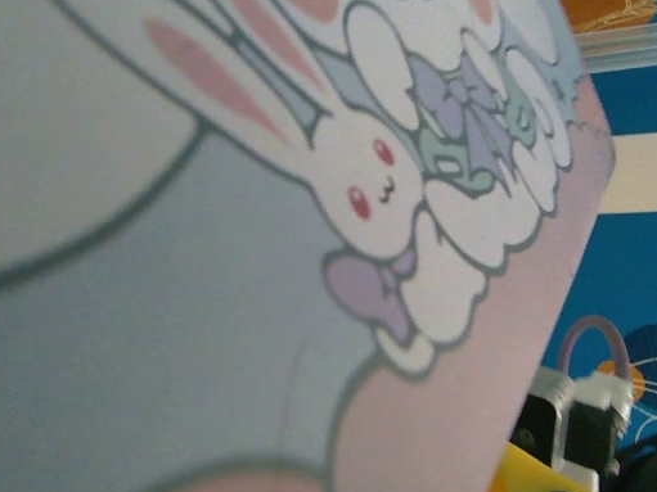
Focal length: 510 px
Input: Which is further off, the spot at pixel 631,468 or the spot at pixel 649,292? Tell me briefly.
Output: It's the spot at pixel 649,292.
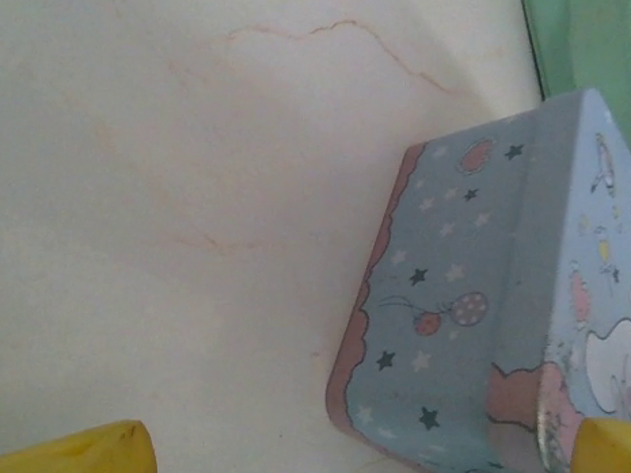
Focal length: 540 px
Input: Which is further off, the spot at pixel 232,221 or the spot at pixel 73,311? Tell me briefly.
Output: It's the spot at pixel 232,221.
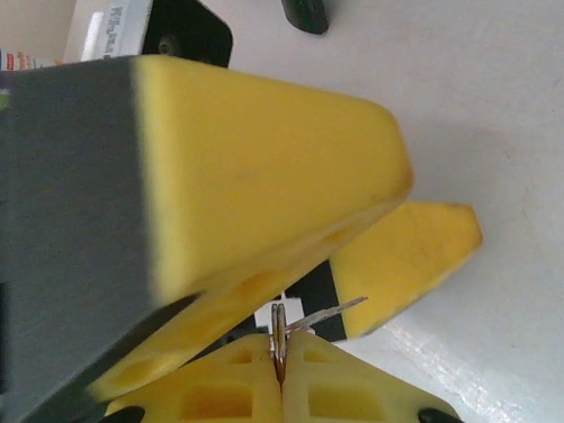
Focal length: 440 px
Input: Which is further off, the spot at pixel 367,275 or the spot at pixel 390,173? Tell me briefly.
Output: It's the spot at pixel 367,275.
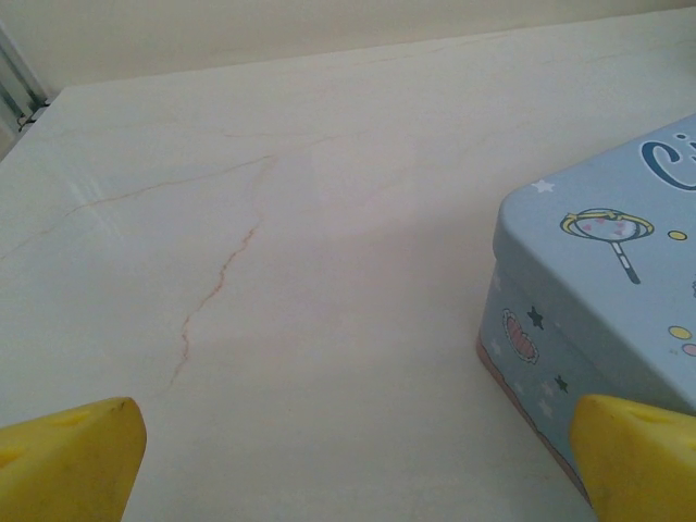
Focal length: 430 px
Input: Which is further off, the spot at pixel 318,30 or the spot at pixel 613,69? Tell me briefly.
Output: It's the spot at pixel 318,30.
